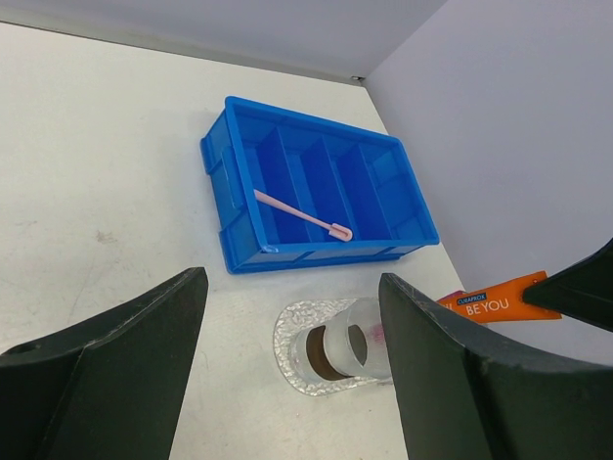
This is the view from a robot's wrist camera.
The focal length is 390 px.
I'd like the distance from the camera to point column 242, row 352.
0.422 m
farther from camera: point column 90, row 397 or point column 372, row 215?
Point column 372, row 215
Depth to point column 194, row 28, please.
0.566 m
